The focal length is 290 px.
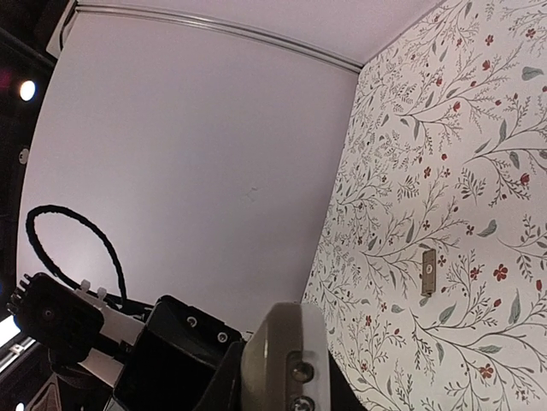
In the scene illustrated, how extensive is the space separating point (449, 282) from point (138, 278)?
770 mm

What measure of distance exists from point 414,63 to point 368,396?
573mm

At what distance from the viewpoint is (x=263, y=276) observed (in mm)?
813

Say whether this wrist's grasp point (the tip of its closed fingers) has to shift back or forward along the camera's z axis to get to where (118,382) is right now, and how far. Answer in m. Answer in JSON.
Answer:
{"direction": "forward", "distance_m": 0.038}

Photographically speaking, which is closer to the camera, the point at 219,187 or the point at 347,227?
the point at 347,227

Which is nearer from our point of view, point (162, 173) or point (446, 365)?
point (446, 365)

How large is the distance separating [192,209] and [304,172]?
1.065 ft

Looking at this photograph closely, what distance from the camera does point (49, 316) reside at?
119mm

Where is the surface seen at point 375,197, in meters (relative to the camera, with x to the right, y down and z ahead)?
(0.187, -0.013, 0.523)

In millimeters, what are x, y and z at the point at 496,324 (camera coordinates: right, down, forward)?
(208, 112, 204)

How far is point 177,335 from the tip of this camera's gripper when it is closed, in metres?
0.063

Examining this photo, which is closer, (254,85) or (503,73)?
(503,73)

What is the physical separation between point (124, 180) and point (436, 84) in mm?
769

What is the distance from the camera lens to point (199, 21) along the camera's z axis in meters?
0.726

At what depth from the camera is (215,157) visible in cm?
77.3

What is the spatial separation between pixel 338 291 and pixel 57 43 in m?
2.783

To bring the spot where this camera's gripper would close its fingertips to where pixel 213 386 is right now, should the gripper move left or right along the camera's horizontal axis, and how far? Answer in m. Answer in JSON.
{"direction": "left", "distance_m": 0.017}

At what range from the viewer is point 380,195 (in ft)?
1.668

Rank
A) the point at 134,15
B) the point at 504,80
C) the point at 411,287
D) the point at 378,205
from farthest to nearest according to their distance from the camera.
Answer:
the point at 134,15, the point at 378,205, the point at 411,287, the point at 504,80

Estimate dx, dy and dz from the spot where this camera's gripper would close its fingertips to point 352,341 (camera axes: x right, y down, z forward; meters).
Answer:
(0.133, 0.184, 0.364)

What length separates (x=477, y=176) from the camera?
0.917ft

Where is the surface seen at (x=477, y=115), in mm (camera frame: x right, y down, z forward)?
(251, -111, 291)

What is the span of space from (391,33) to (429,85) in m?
0.270

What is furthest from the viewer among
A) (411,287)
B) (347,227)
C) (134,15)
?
(134,15)

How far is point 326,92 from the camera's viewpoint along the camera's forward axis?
80.8 centimetres

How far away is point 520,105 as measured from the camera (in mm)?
222

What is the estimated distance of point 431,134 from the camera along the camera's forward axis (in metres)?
0.386
